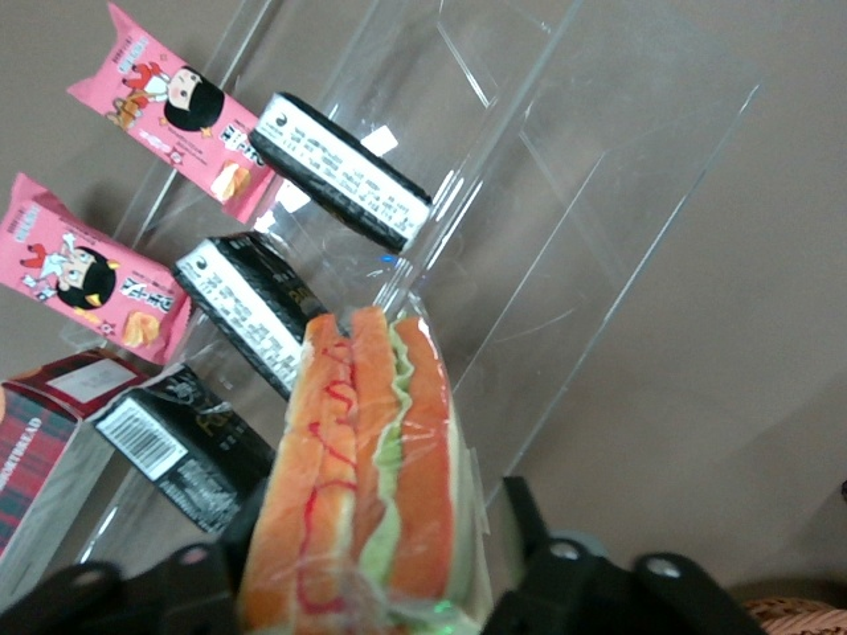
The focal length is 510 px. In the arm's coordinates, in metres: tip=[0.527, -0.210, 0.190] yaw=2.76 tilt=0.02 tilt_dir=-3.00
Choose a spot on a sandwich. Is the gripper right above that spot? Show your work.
Sandwich: at (364, 450)
Spot straight below the gripper: (397, 493)
Offset right in the picture: about -0.006 m
Offset up in the picture: about 0.021 m
Picture right, in the arm's axes = (cos(yaw), sin(yaw)) = (cos(2.76), sin(2.76)) = (-0.928, 0.372)
Picture up, in the arm's axes = (-sin(yaw), cos(yaw)) = (-0.372, -0.928)
Move = offset right * picture right + offset up * picture up = -0.006 * (-0.928, 0.372) + 0.021 * (-0.372, -0.928) = (-0.002, -0.022) m
New position = tip + move = (0.527, -0.210) + (-0.002, -0.022) = (0.525, -0.232) m
Length of the move = sqrt((-0.002)^2 + (-0.022)^2) = 0.022 m
Lined up (within 0.02 m)? 0.022 >= 0.02, so no
